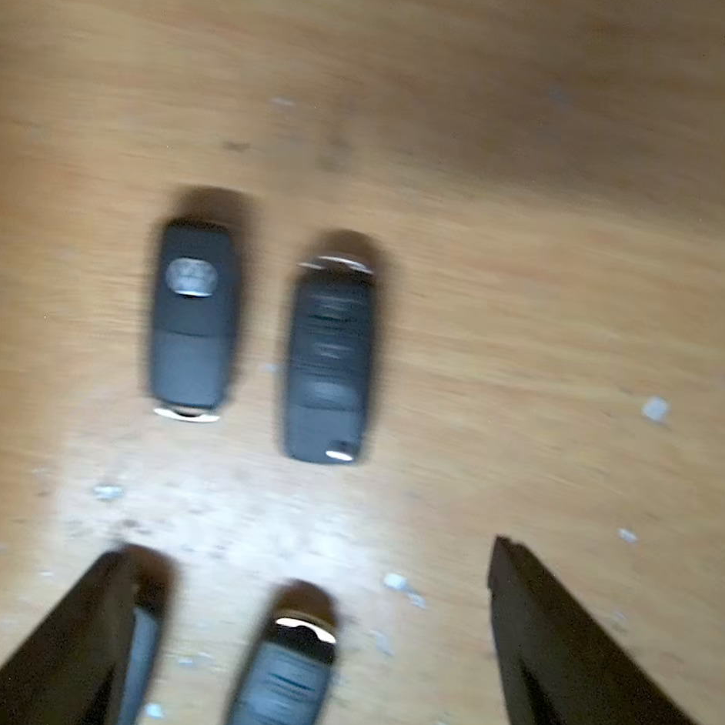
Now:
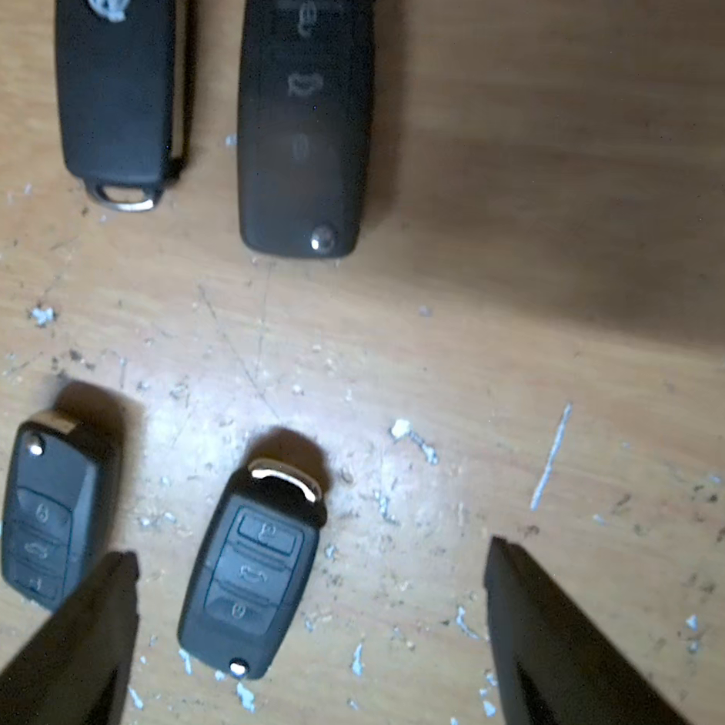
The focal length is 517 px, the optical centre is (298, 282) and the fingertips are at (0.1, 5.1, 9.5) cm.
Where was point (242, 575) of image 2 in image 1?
[273, 708]
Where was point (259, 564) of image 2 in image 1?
[286, 698]
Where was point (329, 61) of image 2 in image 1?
[348, 335]
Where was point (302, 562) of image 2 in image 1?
[318, 693]
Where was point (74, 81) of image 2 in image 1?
[161, 335]
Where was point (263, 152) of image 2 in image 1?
[300, 393]
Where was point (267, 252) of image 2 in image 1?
[300, 460]
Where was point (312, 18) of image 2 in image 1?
[338, 307]
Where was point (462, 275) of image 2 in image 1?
[439, 468]
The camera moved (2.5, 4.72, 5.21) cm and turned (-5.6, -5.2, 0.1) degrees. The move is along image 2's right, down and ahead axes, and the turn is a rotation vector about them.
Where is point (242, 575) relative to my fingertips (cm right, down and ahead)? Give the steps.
Same point in image 1: (273, 708)
Lens distortion: small
With the camera's turn undone = (273, 708) rotated by (5.6, 5.2, -0.1) degrees = (321, 629)
Disparity in x = 321 − 242 = 79 px
Pixels from centre = 321 − 298 = 23 px
Depth = (focal length × move right − pixels from centre × move ahead) / disparity = (517 × 2.5 − 23 × 5.21) / 79 = (1292.5 − 119.83) / 79 = 1172.67 / 79 = 14.8 cm
Right of the camera ≈ -1.6 cm
Down from the camera ≈ 7.8 cm
From the fingertips = (right, down, depth) − fingertips = (-1.6, 7.8, 14.8) − (0.1, 5.1, 9.5) = (-1.7, 2.7, 5.3) cm
Between the fingers? no
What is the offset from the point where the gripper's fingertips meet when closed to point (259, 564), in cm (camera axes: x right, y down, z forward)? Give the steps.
Same point in image 1: (286, 698)
Lens distortion: small
With the camera's turn undone = (286, 698) rotated by (5.6, 5.2, -0.1) degrees = (333, 621)
Disparity in x = 333 − 259 = 74 px
Pixels from centre = 333 − 298 = 35 px
Depth = (focal length × move right − pixels from centre × move ahead) / disparity = (517 × 2.5 − 35 × 5.21) / 74 = (1292.5 − 182.35) / 74 = 1110.15 / 74 = 15.0 cm
Right of the camera ≈ -1.1 cm
Down from the camera ≈ 7.7 cm
From the fingertips = (right, down, depth) − fingertips = (-1.1, 7.7, 15.0) − (0.1, 5.1, 9.5) = (-1.2, 2.6, 5.5) cm
Between the fingers? no
